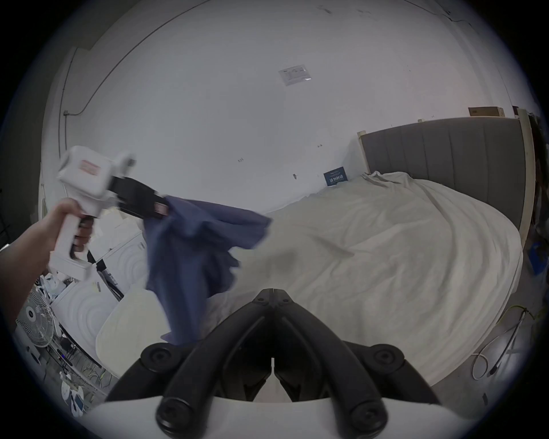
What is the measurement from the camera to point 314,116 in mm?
1064

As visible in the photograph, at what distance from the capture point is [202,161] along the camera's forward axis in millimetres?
1194

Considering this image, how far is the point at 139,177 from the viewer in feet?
4.02

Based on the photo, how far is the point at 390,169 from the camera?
0.78m

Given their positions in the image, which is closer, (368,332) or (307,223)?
(368,332)

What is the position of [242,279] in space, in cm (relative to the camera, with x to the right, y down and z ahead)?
(-11.3, 21.3, 54.8)

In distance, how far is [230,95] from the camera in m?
1.01

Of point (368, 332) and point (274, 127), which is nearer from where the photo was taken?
point (368, 332)

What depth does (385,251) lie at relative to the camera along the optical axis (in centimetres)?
38.2

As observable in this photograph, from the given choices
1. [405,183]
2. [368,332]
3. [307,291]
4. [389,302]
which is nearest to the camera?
[368,332]

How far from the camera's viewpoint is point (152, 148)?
1.14 metres

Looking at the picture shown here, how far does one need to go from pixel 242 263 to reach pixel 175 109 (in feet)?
4.64

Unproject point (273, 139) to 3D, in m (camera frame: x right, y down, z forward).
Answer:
(-0.009, -0.610, 1.135)

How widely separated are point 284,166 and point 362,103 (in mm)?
885

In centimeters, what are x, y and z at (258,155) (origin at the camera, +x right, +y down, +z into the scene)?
(-12.5, -49.3, 117.7)

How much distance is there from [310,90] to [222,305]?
146.1cm

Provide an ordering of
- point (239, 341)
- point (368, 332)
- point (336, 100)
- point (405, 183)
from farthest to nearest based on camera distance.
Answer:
point (336, 100)
point (405, 183)
point (368, 332)
point (239, 341)

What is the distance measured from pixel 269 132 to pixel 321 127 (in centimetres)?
40.6

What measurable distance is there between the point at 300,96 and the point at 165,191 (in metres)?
1.41

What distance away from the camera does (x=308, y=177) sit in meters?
1.23

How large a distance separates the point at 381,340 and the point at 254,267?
48.3cm

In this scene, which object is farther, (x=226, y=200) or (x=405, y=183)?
(x=226, y=200)

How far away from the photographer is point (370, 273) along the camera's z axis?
0.35 meters
